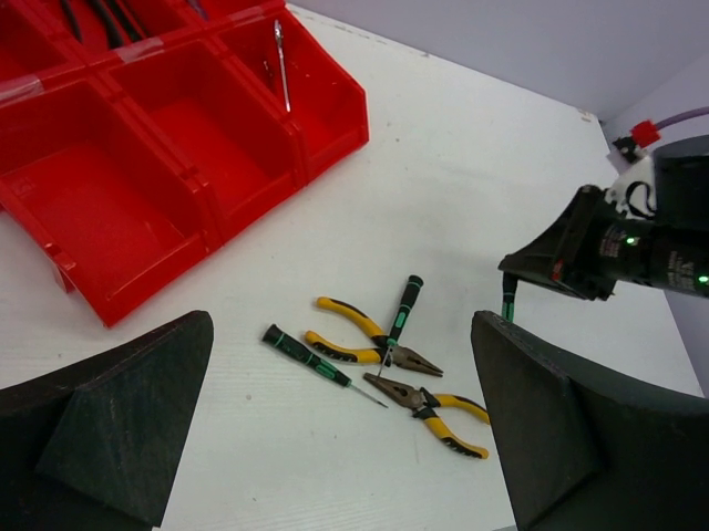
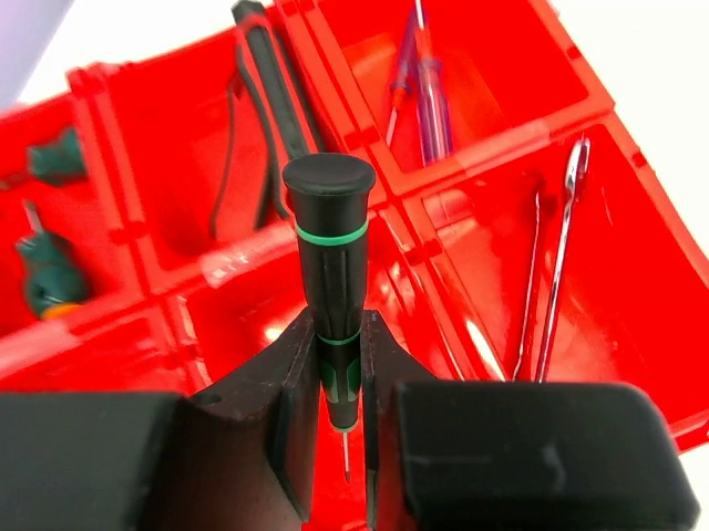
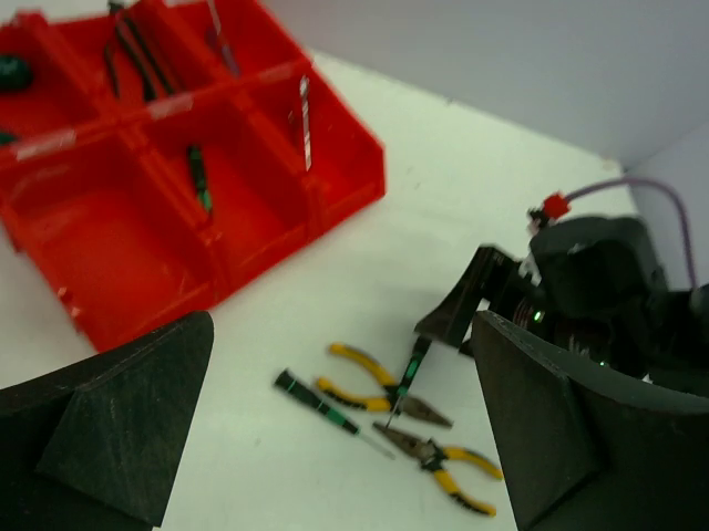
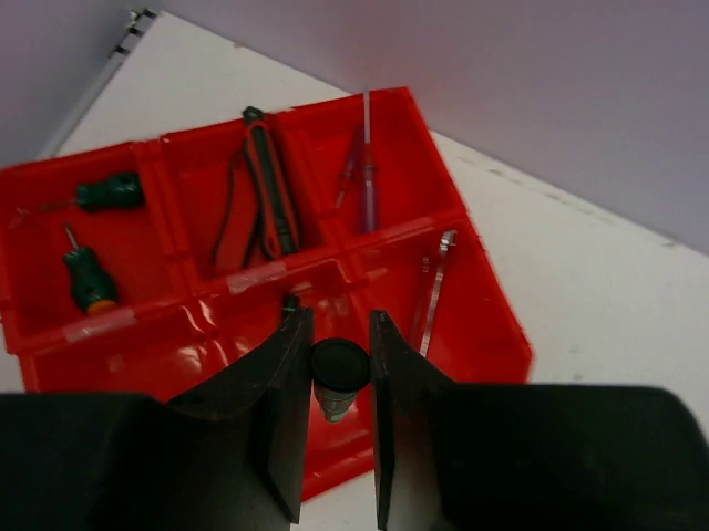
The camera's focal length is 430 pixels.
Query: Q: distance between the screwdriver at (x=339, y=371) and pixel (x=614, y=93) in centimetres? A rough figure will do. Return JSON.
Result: {"value_cm": 39}
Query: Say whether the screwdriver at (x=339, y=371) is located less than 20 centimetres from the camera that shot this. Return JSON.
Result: {"value": true}
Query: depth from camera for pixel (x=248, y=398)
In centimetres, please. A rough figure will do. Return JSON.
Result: {"value_cm": 7}
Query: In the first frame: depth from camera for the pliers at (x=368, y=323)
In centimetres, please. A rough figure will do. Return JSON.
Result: {"value_cm": 46}
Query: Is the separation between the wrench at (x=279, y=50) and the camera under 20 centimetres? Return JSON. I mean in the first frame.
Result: {"value": false}
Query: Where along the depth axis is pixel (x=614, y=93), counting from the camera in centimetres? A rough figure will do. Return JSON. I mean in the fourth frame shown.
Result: {"value_cm": 38}
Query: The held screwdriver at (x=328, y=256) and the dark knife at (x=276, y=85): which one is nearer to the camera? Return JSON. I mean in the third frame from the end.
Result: {"value": "held screwdriver"}
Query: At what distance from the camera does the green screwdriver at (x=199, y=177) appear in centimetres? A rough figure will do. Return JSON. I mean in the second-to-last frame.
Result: {"value_cm": 46}
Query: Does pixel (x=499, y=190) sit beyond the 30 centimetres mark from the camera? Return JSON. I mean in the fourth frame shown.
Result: {"value": true}
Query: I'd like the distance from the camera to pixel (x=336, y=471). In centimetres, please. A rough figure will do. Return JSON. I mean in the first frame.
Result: {"value_cm": 40}
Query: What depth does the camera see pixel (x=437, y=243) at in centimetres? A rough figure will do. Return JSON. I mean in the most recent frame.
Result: {"value_cm": 39}
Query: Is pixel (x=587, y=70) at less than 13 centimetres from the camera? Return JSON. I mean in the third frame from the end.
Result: {"value": false}
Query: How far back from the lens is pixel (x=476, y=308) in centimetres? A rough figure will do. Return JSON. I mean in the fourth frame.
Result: {"value_cm": 40}
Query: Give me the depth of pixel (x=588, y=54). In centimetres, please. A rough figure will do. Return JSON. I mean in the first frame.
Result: {"value_cm": 76}
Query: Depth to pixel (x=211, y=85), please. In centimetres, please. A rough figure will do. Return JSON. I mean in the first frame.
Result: {"value_cm": 45}
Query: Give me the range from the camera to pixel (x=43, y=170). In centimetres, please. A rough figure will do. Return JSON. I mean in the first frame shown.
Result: {"value_cm": 38}
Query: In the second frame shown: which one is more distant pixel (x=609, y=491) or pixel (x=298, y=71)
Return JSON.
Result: {"value": "pixel (x=298, y=71)"}
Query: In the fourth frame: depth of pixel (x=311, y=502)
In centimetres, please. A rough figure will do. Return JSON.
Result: {"value_cm": 36}
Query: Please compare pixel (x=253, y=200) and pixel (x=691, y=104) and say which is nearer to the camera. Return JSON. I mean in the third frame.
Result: {"value": "pixel (x=253, y=200)"}
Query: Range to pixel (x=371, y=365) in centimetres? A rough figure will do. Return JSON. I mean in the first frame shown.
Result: {"value_cm": 45}
